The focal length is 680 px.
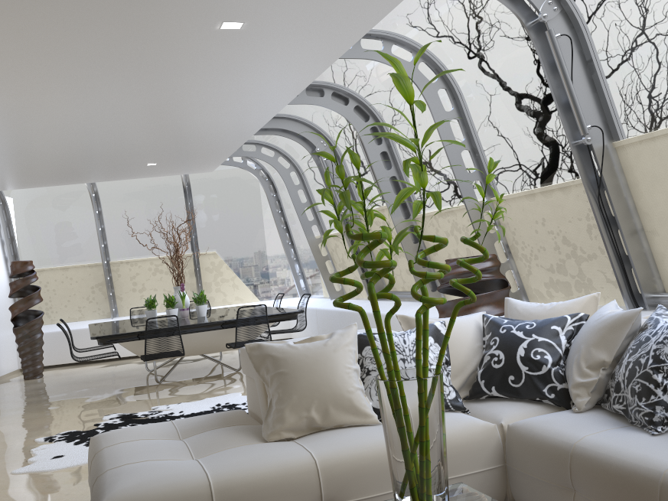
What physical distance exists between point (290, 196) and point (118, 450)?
7378 millimetres

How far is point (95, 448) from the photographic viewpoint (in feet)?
11.6

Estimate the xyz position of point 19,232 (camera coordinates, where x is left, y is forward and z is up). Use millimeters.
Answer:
(5386, 11570, 314)

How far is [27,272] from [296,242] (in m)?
4.42

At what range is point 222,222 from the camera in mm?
12008

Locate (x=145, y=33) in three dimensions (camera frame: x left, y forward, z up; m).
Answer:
(1.22, 4.41, 1.41)

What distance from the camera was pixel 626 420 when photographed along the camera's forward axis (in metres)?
2.97

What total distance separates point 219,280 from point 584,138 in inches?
337

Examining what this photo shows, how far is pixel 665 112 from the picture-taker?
434cm

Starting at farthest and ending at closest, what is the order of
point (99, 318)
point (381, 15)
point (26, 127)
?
point (99, 318) > point (26, 127) > point (381, 15)

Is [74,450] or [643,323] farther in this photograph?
[74,450]

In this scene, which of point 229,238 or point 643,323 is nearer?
point 643,323

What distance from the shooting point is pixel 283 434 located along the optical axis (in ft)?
10.7

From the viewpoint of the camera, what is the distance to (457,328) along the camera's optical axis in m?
3.83

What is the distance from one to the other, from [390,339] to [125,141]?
20.7ft

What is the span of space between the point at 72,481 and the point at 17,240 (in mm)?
8118

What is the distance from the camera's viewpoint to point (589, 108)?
4695 millimetres

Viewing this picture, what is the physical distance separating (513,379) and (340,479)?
1110 millimetres

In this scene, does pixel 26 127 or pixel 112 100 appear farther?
pixel 26 127

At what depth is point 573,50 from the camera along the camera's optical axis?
4.67 meters

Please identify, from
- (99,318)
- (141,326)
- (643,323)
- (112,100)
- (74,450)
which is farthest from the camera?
(99,318)

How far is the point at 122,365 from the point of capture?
10921 millimetres

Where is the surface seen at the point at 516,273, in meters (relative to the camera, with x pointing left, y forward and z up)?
(-1.70, 6.34, -0.21)
